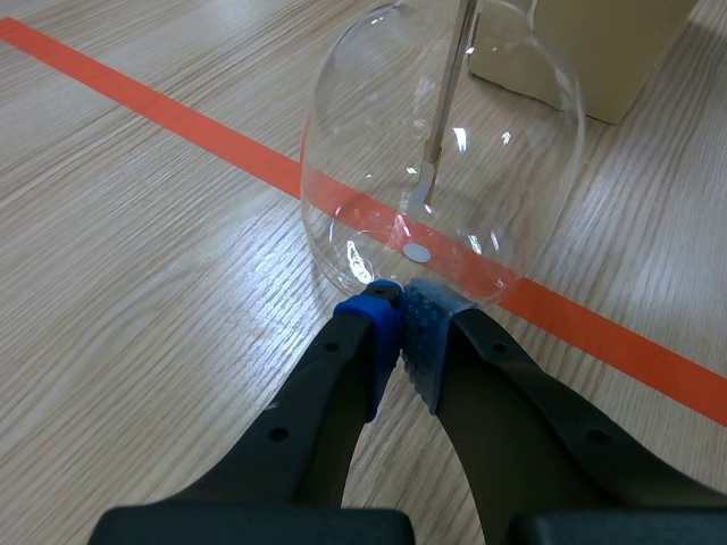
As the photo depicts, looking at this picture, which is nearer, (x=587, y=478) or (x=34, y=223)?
(x=587, y=478)

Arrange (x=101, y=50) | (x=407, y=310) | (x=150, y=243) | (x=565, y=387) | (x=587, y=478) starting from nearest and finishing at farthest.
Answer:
(x=587, y=478)
(x=565, y=387)
(x=407, y=310)
(x=150, y=243)
(x=101, y=50)

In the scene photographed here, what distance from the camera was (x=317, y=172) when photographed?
0.24 meters

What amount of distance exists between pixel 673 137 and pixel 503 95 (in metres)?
0.10

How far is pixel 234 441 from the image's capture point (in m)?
0.15

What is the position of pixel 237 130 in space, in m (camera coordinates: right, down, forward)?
(-0.068, -0.080, 0.233)

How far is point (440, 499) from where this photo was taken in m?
0.14

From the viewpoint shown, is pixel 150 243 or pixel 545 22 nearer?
pixel 150 243

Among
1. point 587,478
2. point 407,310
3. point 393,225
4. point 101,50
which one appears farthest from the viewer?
point 101,50

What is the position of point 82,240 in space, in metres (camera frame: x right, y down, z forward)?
(-0.121, -0.018, 0.188)

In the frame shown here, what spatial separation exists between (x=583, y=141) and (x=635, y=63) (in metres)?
0.04

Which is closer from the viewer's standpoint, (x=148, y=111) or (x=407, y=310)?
(x=407, y=310)

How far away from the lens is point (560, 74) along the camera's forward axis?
0.25 m

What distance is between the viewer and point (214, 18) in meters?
0.29

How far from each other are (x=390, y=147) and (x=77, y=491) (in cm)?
21.6

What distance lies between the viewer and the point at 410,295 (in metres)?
0.14

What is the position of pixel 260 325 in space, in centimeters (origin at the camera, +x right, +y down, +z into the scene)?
(-4.1, 1.7, 17.1)

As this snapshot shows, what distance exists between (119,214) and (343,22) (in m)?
0.20

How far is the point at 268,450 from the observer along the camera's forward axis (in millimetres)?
77

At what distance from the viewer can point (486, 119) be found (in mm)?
250

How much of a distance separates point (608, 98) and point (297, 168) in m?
0.18

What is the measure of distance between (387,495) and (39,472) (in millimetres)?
110

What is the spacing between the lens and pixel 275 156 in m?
0.22
